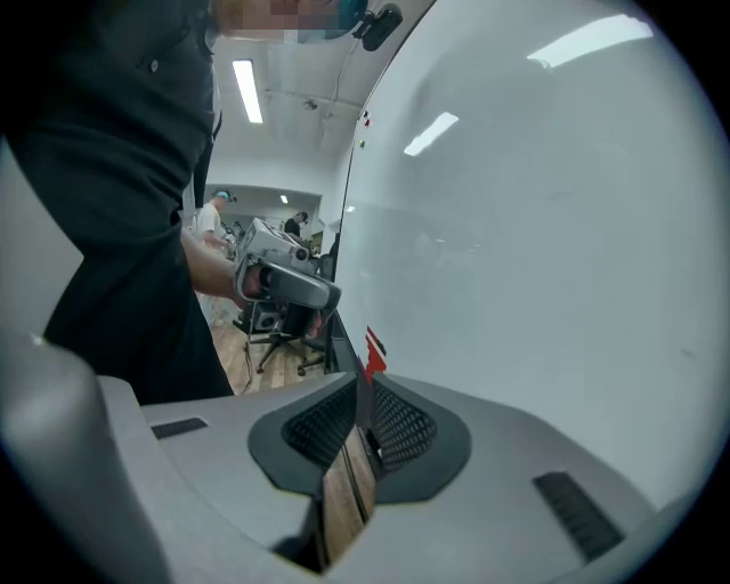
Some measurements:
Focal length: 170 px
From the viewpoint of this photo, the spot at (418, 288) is 215 millimetres away.
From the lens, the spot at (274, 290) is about 177 millimetres away.
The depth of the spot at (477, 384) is 119 millimetres.
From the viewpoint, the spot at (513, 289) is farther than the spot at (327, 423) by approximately 27 millimetres.
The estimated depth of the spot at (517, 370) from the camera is 90 millimetres.
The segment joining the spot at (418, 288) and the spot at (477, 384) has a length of 129 millimetres.
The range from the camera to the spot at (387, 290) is 295 millimetres.
